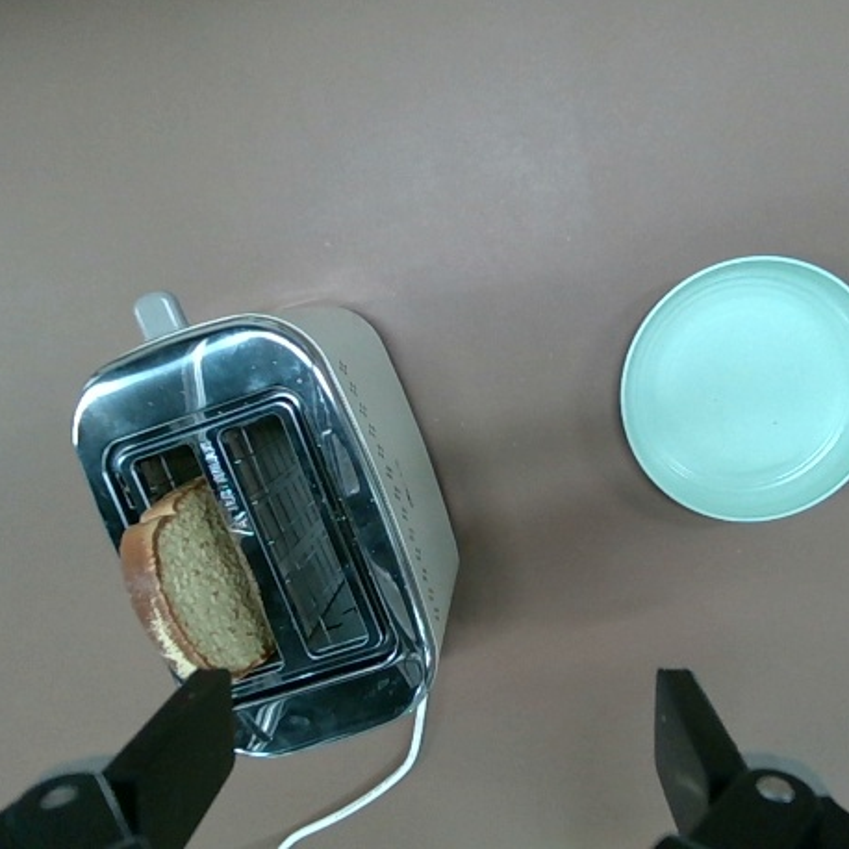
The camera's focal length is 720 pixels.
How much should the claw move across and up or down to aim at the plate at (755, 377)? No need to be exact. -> Right: 210 millimetres, up: 55 millimetres
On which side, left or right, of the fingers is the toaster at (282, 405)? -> Left
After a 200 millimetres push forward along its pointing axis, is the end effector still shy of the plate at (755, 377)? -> Yes
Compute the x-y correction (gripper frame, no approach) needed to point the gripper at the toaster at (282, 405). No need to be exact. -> Left: 100 millimetres, up: 47 millimetres
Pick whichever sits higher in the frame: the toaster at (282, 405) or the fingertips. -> The toaster at (282, 405)
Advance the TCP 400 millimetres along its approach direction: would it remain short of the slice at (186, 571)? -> No
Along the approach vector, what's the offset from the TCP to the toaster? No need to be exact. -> 218 millimetres
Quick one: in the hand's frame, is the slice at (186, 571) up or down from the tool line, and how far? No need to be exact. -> Down: 39 millimetres
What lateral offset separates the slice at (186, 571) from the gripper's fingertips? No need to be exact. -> Left: 149 millimetres
